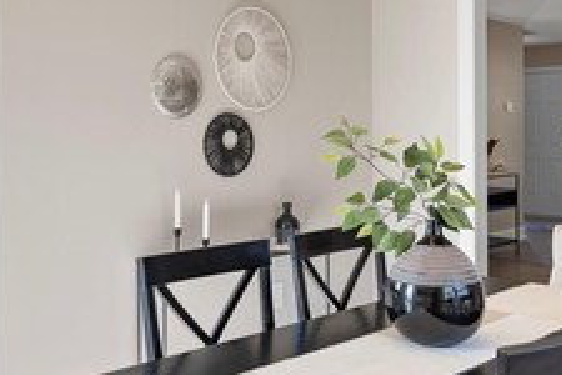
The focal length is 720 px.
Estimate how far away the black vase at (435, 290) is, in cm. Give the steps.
Opposite edges: (435, 219), (435, 346)
Actual size ≈ 34.1 cm
Size in the image = 346 - 219 = 127 px
Depth = focal length · actual size / size in the image = 720 · 34.1 / 127 = 193.3 cm
